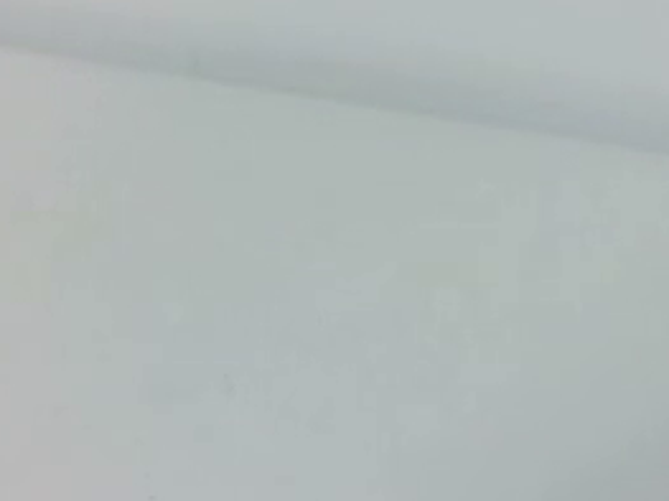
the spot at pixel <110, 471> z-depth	0.445 m
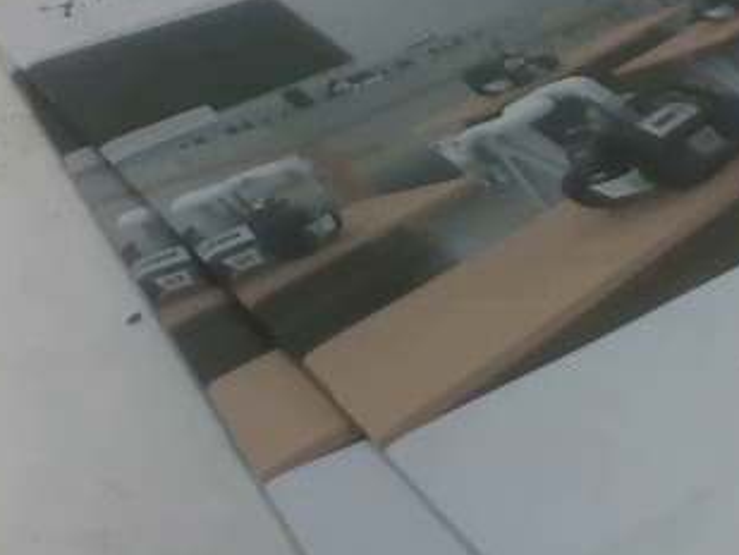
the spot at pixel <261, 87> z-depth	0.419 m
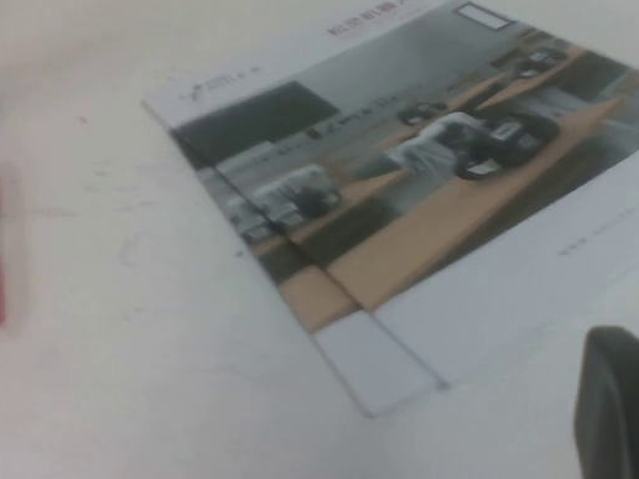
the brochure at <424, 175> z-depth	0.367 m
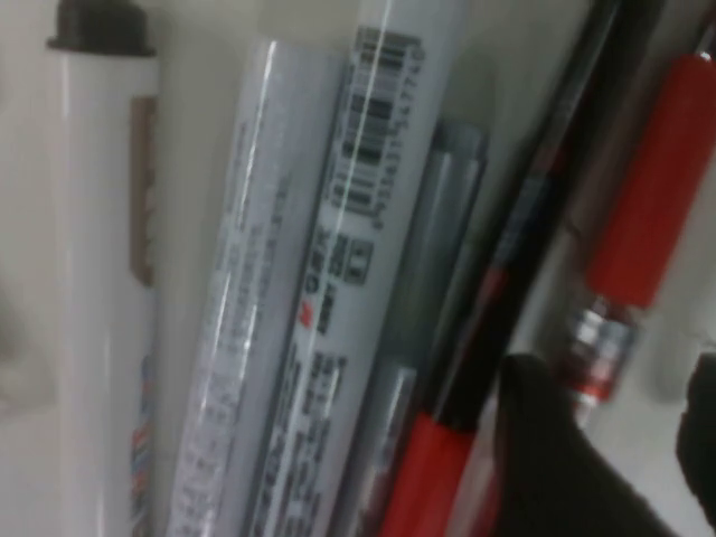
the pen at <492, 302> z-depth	0.120 m
